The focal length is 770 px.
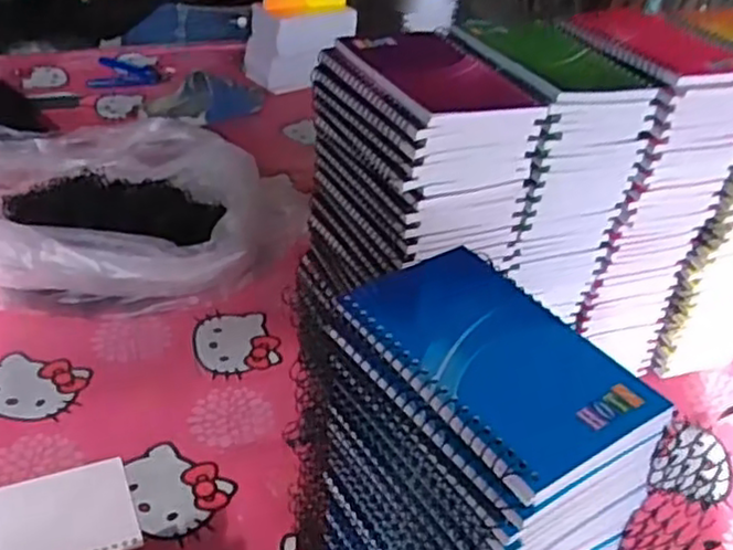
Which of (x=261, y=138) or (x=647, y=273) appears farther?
(x=261, y=138)

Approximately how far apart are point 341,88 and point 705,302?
1.247 feet

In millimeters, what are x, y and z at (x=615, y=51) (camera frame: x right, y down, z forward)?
(174, -157, 544)

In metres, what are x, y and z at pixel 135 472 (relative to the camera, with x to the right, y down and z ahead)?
(-0.168, 0.143, 0.553)

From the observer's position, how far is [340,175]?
52.7 cm

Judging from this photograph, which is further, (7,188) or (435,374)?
(7,188)

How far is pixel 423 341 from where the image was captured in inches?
13.14

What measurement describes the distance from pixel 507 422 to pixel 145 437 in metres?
0.367

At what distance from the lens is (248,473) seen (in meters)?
0.565

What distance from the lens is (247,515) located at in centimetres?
53.6

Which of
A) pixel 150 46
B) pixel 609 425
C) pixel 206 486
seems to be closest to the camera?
pixel 609 425

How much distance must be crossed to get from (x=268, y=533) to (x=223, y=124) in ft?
2.082

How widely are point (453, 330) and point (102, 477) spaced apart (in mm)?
328

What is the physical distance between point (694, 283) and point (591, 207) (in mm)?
168

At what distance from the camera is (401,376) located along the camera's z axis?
32.5 centimetres

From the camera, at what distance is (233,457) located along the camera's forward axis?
0.576 m

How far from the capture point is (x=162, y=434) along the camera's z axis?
23.13 inches

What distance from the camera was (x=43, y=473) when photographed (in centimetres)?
55.1

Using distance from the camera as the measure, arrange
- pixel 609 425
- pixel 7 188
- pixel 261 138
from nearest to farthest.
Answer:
pixel 609 425, pixel 7 188, pixel 261 138

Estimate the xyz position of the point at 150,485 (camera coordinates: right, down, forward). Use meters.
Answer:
(-0.155, 0.151, 0.547)

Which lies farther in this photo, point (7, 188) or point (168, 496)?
point (7, 188)

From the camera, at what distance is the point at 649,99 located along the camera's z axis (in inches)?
19.67

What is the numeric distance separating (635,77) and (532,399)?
293 mm
